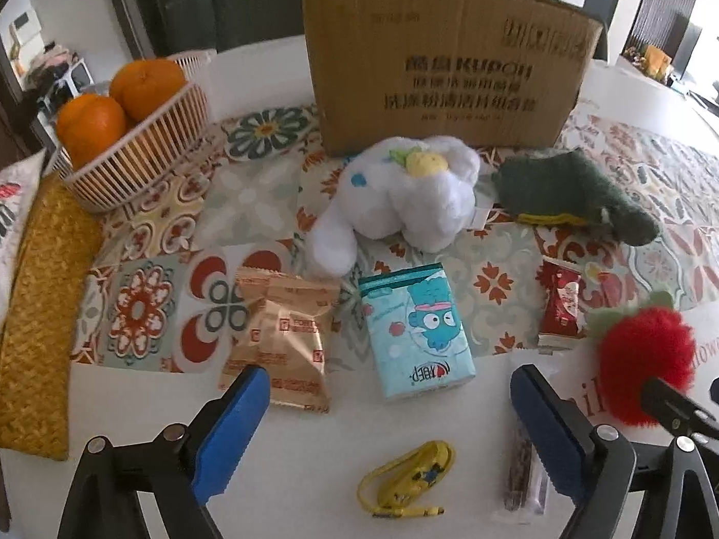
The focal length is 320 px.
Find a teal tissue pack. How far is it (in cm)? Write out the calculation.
Pixel: (412, 317)
Edge pixels: (370, 341), (460, 318)
Size in the image = √((460 − 370)² + (341 − 318)²) = 93 px
True size ≈ 5.0 cm
Distance = focal length × true size / size in the image = 320 × 5.0 / 93 = 17.2 cm
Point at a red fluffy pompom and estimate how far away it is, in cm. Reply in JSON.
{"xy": [651, 342], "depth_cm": 13.8}
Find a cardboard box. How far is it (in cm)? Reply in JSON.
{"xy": [412, 52], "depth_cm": 17.7}
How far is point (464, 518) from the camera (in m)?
0.14
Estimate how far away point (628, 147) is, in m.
0.30
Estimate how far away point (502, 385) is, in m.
0.18
